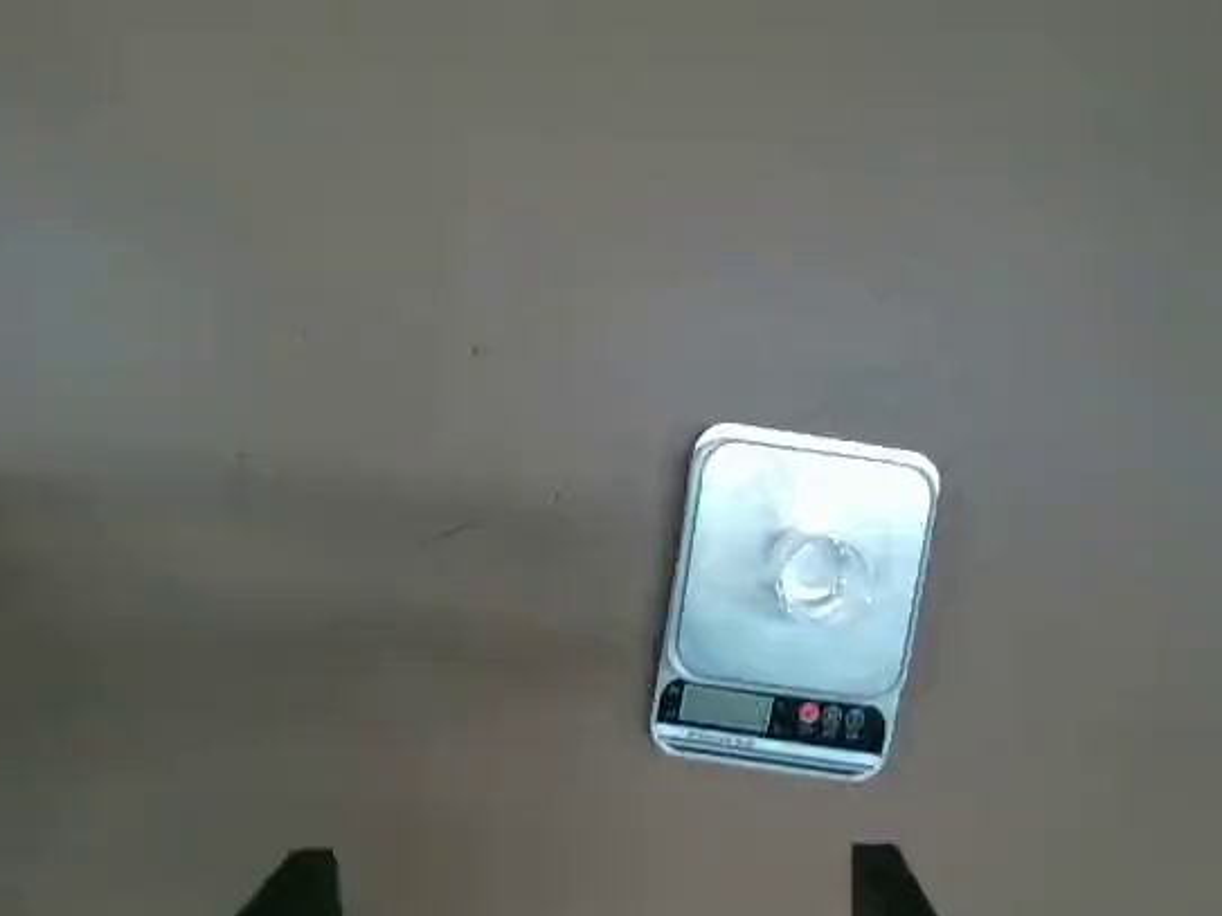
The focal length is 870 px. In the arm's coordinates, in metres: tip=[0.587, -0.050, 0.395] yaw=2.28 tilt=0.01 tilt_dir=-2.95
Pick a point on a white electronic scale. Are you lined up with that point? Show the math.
White electronic scale: pixel (804, 595)
Going straight down, the gripper lands at: (635, 568)
Error right in the picture ~ 0.097 m
Error up in the picture ~ -0.012 m
Picture right, in the arm's axes = (cos(yaw), sin(yaw)) = (cos(2.28), sin(2.28)) = (-0.651, 0.759)
Picture up, in the arm's axes = (-sin(yaw), cos(yaw)) = (-0.759, -0.651)
Move = error right * picture right + error up * picture up = 0.097 * (-0.651, 0.759) + (-0.012) * (-0.759, -0.651) = (-0.054, 0.081) m
Goal = tip + move = (0.587, -0.050) + (-0.054, 0.081) = (0.533, 0.031) m
Length of the move = sqrt((-0.054)**2 + 0.081**2) = 0.097 m
Lined up (within 0.02 m)? 0.097 >= 0.02, so no
